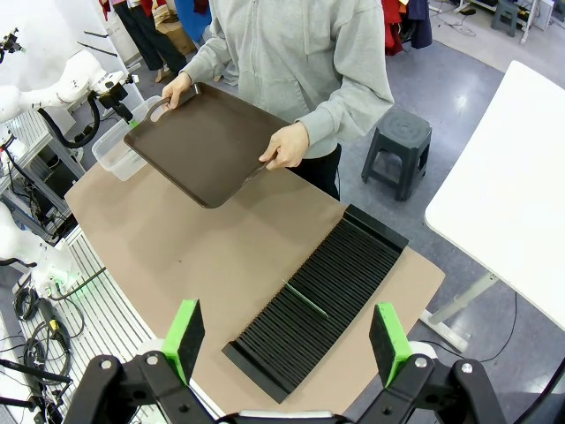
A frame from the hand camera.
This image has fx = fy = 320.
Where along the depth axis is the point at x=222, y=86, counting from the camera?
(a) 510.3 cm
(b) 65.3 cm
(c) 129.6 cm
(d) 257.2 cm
(d) 257.2 cm
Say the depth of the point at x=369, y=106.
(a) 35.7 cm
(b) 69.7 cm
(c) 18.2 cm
(b) 69.7 cm
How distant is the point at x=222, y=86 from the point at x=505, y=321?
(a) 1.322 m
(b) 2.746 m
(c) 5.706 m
(b) 2.746 m
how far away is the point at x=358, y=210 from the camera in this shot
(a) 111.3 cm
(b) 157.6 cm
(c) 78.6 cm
(c) 78.6 cm
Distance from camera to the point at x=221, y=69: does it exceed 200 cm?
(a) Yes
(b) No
(b) No
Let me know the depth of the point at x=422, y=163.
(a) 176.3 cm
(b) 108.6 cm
(a) 176.3 cm
